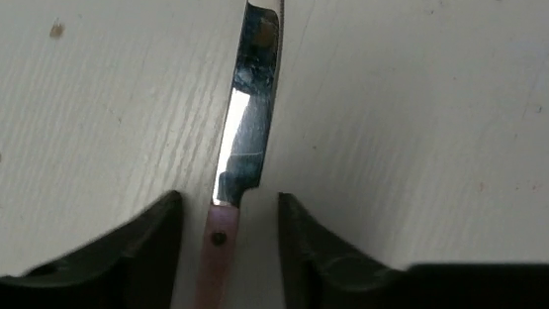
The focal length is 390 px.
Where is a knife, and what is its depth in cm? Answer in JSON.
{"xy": [252, 96], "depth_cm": 14.8}
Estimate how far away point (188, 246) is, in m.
0.146
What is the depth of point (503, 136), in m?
0.150
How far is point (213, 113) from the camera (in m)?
0.150
